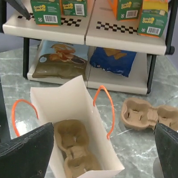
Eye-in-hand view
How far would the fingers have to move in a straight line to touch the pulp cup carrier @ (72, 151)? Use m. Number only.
0.410
